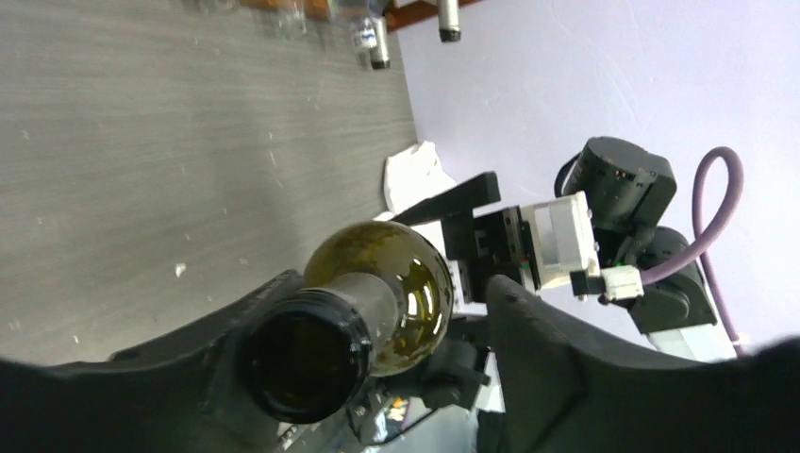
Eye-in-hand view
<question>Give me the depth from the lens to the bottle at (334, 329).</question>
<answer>About 8.3 cm</answer>
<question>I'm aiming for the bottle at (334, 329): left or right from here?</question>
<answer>Left</answer>
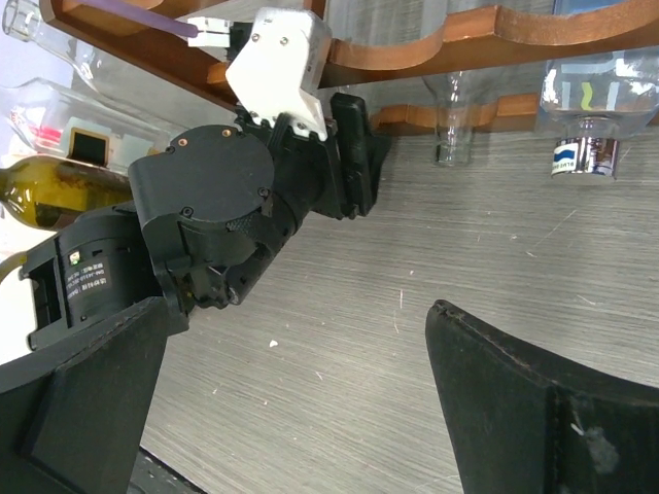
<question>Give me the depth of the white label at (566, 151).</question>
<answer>About 25.8 cm</answer>
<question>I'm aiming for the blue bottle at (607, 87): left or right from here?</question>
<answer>Right</answer>
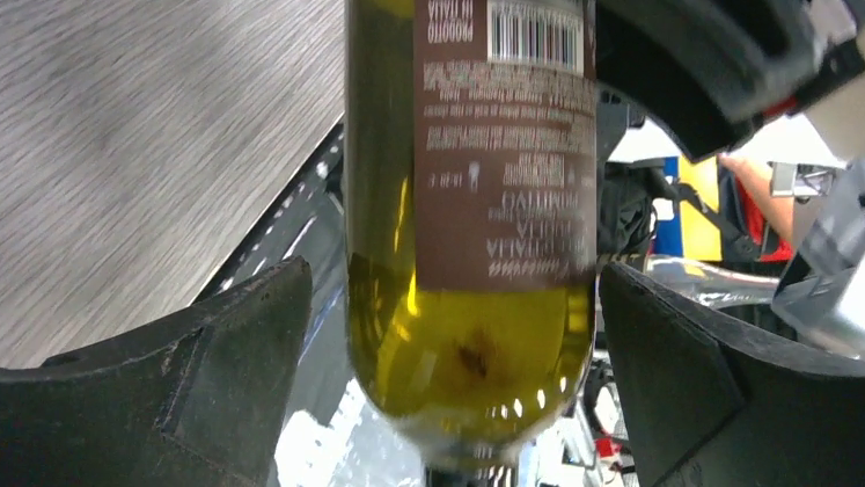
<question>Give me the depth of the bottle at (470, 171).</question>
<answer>About 11.3 cm</answer>
